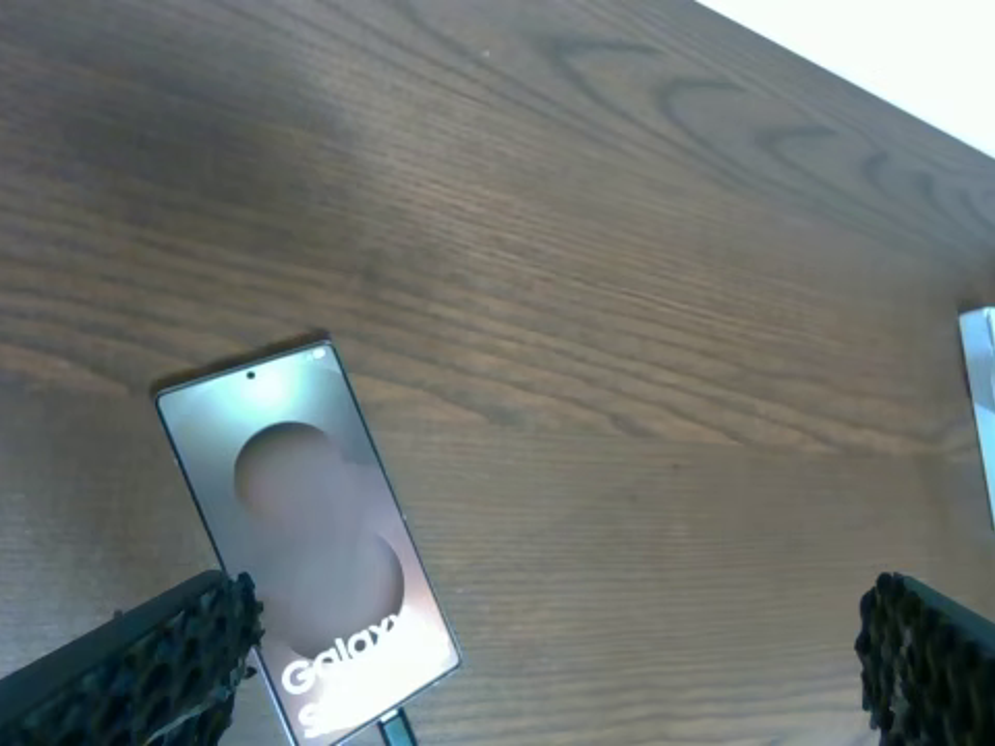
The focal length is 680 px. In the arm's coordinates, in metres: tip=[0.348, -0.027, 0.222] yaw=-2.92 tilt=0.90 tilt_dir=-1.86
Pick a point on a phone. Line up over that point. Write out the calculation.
Phone: pixel (262, 421)
Spot straight below the gripper: (272, 589)
Offset right in the image ≈ -0.013 m
Offset up in the image ≈ 0.069 m
Image right, in the arm's axes = (cos(yaw), sin(yaw)) = (cos(-2.92), sin(-2.92)) = (-0.976, -0.220)
Image up, in the arm's axes = (-sin(yaw), cos(yaw)) = (0.220, -0.976)
Move = offset right × image right + offset up × image up = -0.013 × (-0.976, -0.220) + 0.069 × (0.220, -0.976) = (0.028, -0.064) m
Goal = tip + move = (0.348, -0.027) + (0.028, -0.064) = (0.376, -0.091) m
Distance to move = √(0.028² + (-0.064)²) = 0.070 m
Lined up before the move (within 0.02 m)? 0.070 ≥ 0.02, so no
